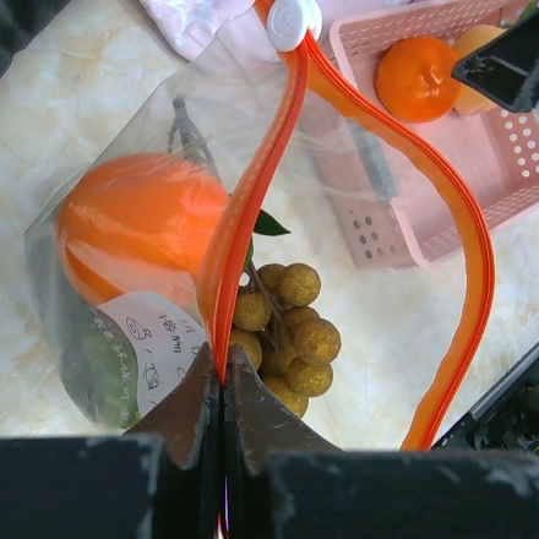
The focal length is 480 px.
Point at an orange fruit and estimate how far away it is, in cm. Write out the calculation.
Location: (418, 91)
Edge pixels: (418, 37), (418, 121)
Span in pixels = 121 - 37 = 84 px
Actual span ≈ 7.7 cm
Depth = focal length * actual span / span in pixels = 480 * 7.7 / 84 = 44.0 cm
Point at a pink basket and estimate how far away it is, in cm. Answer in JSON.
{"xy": [516, 159], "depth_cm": 55.0}
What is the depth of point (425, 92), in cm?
45.5
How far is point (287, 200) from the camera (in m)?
0.431
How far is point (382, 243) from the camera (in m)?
0.410
